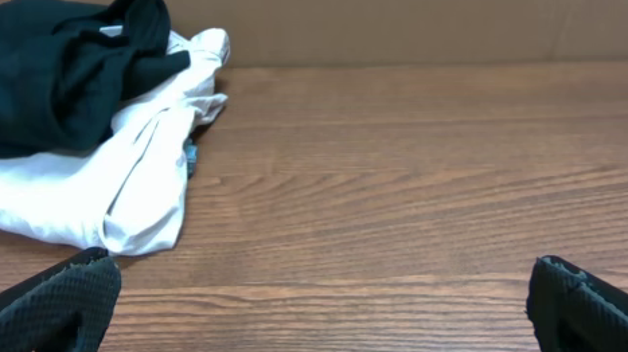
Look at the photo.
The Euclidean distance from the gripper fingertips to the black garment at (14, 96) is 31cm.
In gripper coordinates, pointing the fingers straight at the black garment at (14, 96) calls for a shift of 22cm left and 5cm down.
